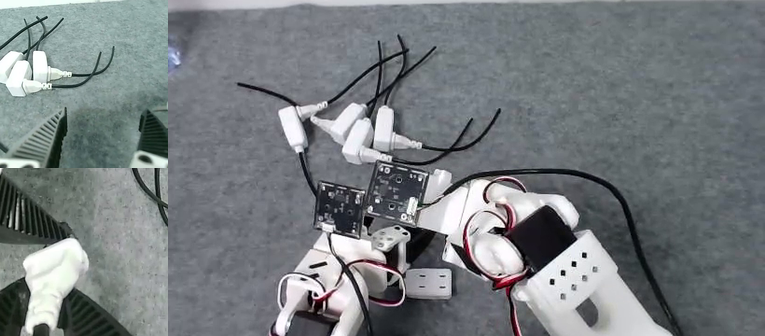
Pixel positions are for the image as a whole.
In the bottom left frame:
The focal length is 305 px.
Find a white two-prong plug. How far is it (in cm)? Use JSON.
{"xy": [54, 269], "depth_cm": 12.6}
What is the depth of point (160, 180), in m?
0.29
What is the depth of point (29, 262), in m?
0.13
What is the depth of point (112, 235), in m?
0.28
